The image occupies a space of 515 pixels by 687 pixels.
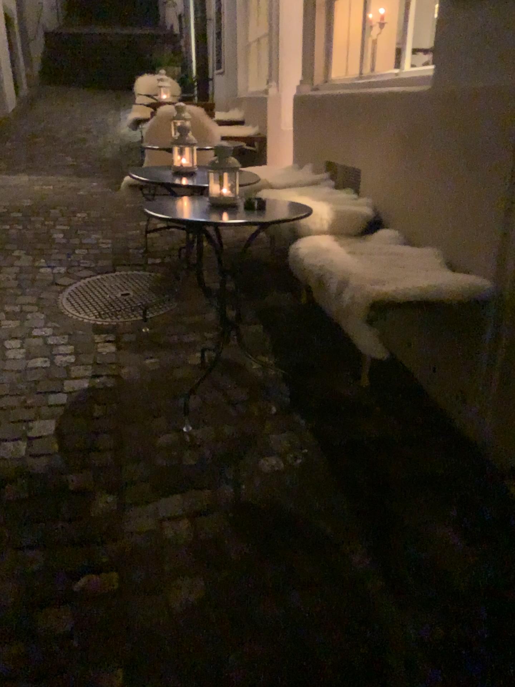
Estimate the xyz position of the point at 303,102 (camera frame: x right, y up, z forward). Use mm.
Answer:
(283, 1419, 3426)

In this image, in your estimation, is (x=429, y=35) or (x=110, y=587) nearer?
(x=110, y=587)

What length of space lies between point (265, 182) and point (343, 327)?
163cm

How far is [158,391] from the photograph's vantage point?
2.32 metres

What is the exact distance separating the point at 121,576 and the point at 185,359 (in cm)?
117

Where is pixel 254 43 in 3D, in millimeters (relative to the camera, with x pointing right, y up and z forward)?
(-14, 2485, 4793)

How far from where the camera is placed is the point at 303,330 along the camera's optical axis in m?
2.73

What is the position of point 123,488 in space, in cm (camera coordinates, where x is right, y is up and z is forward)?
(-43, -49, 182)

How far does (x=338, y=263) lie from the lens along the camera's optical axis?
207 centimetres

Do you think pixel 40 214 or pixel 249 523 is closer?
pixel 249 523

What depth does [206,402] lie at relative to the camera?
2232 mm

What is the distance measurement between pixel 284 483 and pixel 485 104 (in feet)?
4.32

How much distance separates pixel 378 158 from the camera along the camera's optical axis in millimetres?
2475

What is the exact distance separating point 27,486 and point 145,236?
8.52ft

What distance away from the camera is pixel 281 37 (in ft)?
13.5

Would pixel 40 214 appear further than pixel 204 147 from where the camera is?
Yes

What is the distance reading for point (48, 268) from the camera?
3.51 meters

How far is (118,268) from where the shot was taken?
358 cm

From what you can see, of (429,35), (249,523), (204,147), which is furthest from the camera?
(204,147)

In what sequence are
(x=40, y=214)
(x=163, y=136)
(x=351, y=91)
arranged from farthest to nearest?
(x=40, y=214) > (x=163, y=136) > (x=351, y=91)

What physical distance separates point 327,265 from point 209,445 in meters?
0.77

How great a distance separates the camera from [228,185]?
6.52 ft

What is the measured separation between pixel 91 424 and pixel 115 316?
3.13ft
